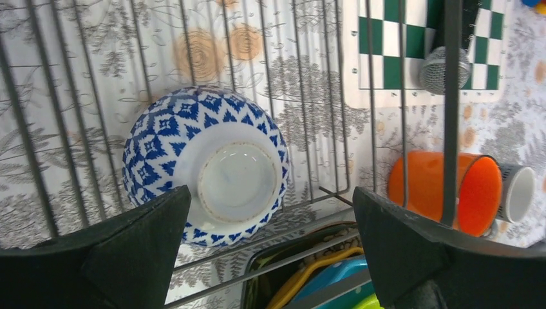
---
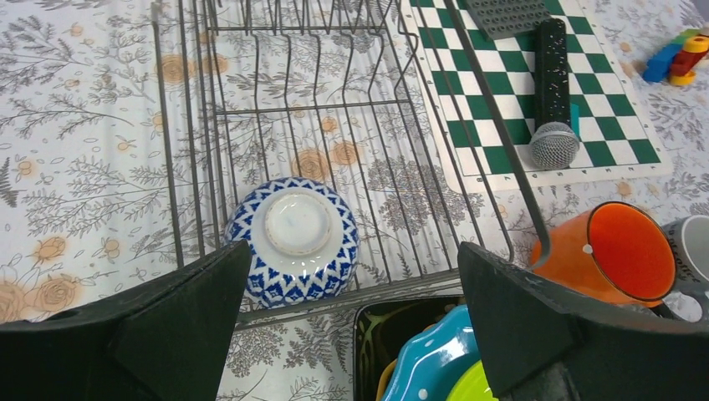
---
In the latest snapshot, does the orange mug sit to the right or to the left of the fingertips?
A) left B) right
B)

